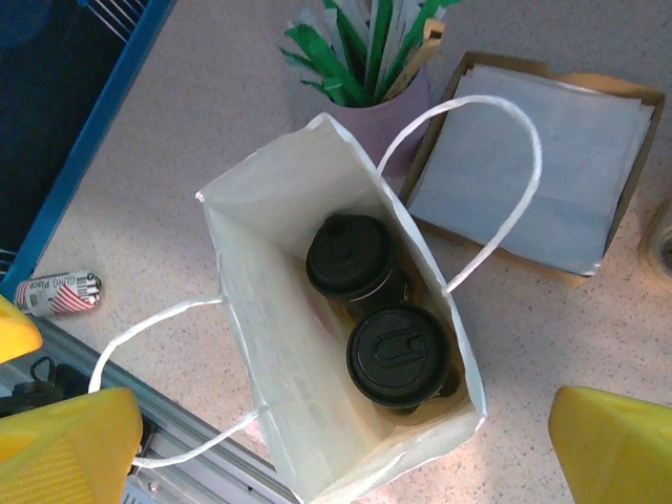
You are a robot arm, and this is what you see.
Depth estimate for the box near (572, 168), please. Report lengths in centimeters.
It's roughly 44.2 cm from the lens.
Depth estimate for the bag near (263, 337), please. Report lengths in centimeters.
It's roughly 29.3 cm from the lens.
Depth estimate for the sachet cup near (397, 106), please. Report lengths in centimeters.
It's roughly 39.5 cm from the lens.
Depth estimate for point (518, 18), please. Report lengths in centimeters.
It's roughly 53.8 cm from the lens.
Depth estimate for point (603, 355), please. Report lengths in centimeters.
It's roughly 42.1 cm from the lens.
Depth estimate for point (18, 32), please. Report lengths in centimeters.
It's roughly 60.3 cm from the lens.
